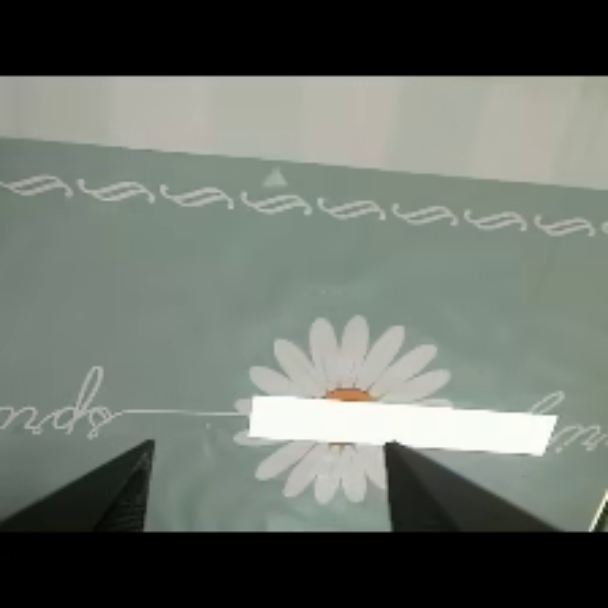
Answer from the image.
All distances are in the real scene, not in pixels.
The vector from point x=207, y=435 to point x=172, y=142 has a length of 162 millimetres.
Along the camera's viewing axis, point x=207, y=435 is 352 millimetres out.
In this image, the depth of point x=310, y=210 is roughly 295 millimetres.
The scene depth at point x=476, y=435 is 372 millimetres.
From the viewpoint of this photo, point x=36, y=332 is 310 millimetres away.
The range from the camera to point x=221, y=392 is 339 millimetres.
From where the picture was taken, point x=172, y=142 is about 274 millimetres away.
